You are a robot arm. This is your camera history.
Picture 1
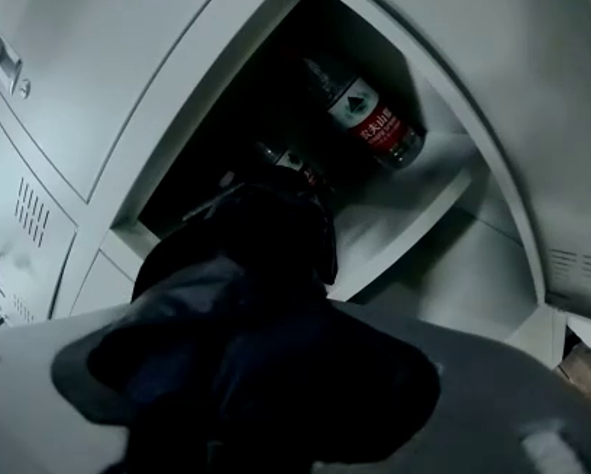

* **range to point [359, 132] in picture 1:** 0.253 metres.
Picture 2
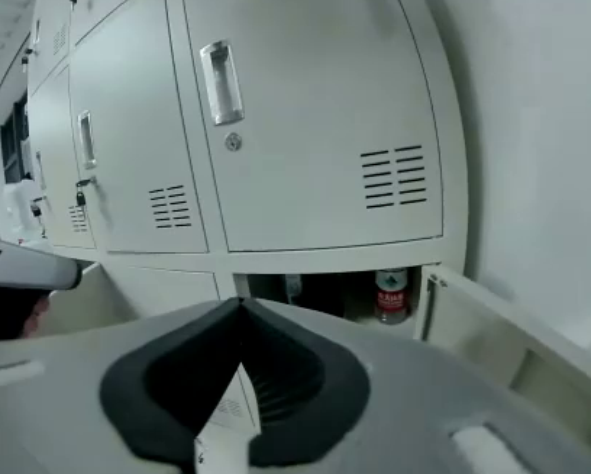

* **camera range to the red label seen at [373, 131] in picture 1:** 0.246 metres.
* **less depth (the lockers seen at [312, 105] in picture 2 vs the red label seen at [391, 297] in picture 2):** The lockers.
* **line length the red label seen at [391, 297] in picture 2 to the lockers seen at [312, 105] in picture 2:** 0.370 metres.
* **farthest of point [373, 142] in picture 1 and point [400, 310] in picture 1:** Point [400, 310] in picture 1.
